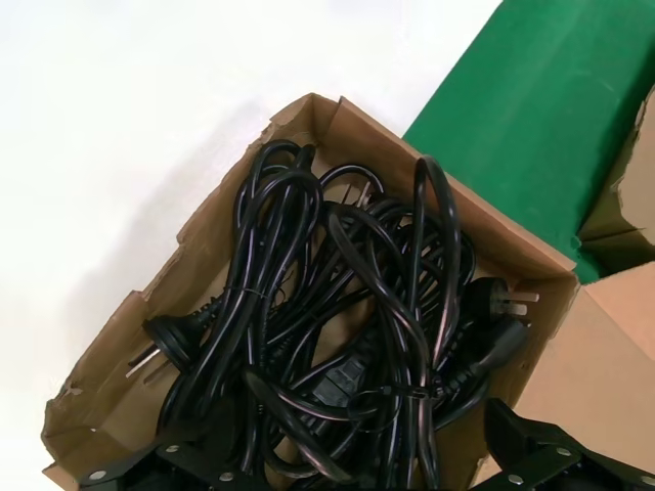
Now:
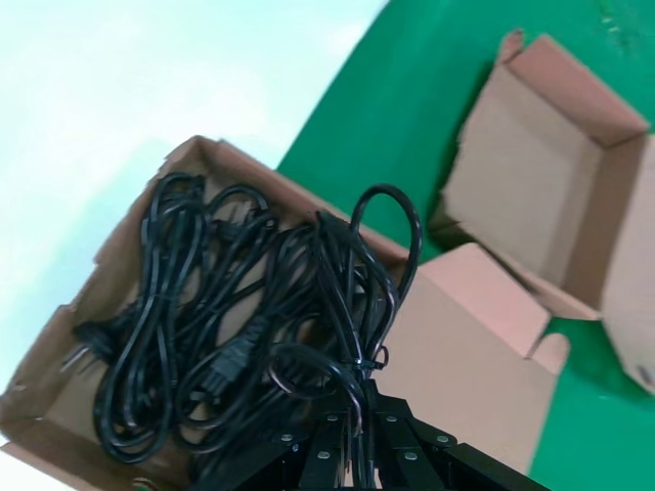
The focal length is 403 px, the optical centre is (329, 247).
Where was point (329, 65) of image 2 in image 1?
[463, 30]
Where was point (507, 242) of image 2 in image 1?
out of view
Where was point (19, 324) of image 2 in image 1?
[86, 310]
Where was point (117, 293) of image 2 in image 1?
[198, 283]
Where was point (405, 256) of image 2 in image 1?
[569, 269]
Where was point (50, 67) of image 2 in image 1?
[149, 18]
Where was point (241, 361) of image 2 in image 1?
[349, 389]
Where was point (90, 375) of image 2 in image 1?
[159, 382]
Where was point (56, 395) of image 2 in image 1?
[117, 402]
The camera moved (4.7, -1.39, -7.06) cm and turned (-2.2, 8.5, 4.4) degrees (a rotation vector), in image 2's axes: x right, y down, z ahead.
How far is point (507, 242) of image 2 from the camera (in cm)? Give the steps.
Match in image 1: out of view, so can't triangulate
Estimated depth ~ 43.4 cm
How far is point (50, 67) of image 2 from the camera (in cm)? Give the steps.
Match in image 1: (149, 18)
Lens distortion: small
With the camera's turn undone = (149, 18) rotated by (2.2, -8.5, -4.4) degrees = (46, -6)
Parallax in y = -6 - 67 = -73 px
Pixels from centre = -6 - 247 = -253 px
Depth = (focal length * move down - pixels from centre * move ahead) / parallax = (403 * (-1.39) - (-253) * (-7.06)) / (-73) = (-560.17 - 1786.18) / (-73) = -2346.35 / (-73) = 32.1 cm
